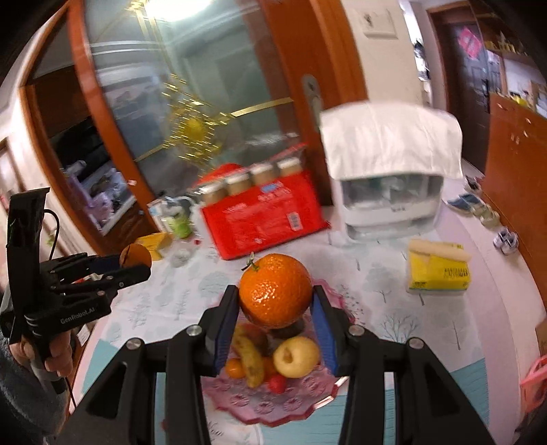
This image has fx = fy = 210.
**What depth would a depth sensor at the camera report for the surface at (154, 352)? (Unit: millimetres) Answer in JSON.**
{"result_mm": 66}

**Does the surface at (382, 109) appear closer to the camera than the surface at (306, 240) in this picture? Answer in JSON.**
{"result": true}

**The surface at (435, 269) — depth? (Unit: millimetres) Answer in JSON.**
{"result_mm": 295}

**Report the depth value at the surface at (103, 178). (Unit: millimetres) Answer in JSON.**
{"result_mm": 1380}

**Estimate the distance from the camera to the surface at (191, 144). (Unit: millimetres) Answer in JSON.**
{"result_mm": 575}

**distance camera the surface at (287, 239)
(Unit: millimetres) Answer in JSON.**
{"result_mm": 525}

